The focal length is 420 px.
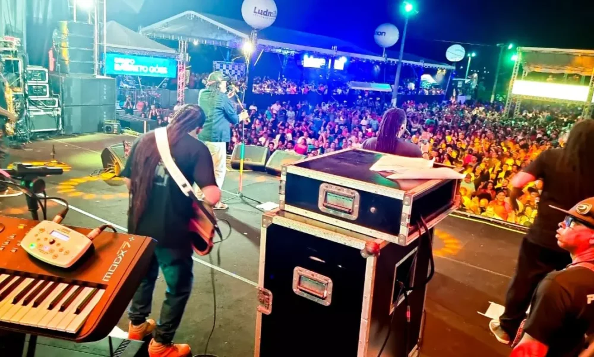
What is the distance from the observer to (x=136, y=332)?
269cm

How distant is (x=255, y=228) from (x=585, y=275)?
3.74 m

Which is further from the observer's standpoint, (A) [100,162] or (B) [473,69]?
(B) [473,69]

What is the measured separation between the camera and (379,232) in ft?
6.67

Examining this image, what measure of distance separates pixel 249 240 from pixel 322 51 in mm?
10581

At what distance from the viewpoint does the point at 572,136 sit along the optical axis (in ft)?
8.97

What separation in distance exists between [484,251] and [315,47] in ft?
33.8

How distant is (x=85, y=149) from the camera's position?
8.52 m

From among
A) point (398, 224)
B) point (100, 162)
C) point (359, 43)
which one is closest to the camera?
point (398, 224)

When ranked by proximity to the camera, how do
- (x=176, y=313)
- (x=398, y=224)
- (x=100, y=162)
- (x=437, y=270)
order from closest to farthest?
(x=398, y=224), (x=176, y=313), (x=437, y=270), (x=100, y=162)

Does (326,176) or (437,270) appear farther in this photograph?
(437,270)

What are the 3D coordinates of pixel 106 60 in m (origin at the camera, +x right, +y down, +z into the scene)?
(-5.47, -3.37, 12.09)

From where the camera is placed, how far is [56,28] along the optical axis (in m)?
11.2

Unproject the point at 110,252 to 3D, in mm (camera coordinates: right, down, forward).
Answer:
(-669, 265, 1507)

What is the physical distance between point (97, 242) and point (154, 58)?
1300 cm

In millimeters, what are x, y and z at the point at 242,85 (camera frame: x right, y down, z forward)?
(-1582, -2706, 12242)

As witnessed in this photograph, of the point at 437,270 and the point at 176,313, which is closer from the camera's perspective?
the point at 176,313

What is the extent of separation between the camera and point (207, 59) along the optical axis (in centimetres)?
1633

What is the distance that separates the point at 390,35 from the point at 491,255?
1166 cm

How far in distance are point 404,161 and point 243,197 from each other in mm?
3886

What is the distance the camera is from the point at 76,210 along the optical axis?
5129 mm

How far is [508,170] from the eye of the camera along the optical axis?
20.6 feet

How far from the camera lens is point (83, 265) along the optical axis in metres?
1.44
